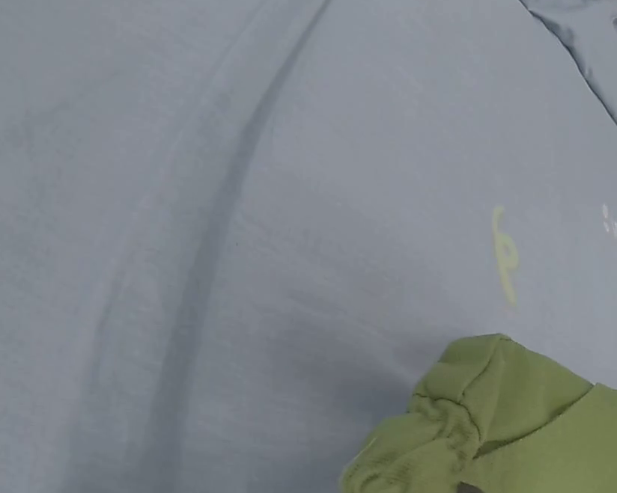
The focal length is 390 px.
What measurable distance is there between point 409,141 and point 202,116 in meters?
0.087

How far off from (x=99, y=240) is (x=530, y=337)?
0.185m

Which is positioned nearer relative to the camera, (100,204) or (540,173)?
(100,204)

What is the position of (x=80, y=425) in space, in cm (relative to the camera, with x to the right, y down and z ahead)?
(-5.3, 3.7, 7.9)

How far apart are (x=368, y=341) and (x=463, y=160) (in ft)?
0.361

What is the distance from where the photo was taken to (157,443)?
0.085 metres

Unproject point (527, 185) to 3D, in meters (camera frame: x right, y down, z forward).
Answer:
(0.131, -0.040, 0.211)

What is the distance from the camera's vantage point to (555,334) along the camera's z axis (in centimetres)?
18.3

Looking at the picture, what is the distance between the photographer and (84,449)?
0.253 feet

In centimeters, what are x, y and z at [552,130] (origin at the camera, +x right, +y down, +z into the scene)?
(18.5, -9.7, 26.0)

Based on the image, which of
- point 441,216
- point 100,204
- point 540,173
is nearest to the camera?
point 100,204

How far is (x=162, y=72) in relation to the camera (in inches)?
4.52

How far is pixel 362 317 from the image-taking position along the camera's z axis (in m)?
0.125

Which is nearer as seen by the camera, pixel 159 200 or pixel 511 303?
pixel 159 200

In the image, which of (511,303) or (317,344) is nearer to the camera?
(317,344)

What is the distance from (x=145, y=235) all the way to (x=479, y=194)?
15.0 centimetres

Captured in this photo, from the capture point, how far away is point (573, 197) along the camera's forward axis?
0.810 feet

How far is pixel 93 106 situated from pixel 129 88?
0.038 feet

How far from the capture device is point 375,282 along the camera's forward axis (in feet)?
0.433

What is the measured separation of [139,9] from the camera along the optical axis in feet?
0.381

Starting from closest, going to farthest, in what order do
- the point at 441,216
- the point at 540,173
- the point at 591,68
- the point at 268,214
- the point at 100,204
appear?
the point at 100,204, the point at 268,214, the point at 441,216, the point at 540,173, the point at 591,68

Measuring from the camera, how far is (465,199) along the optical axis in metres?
0.172

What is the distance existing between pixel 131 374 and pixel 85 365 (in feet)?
0.035
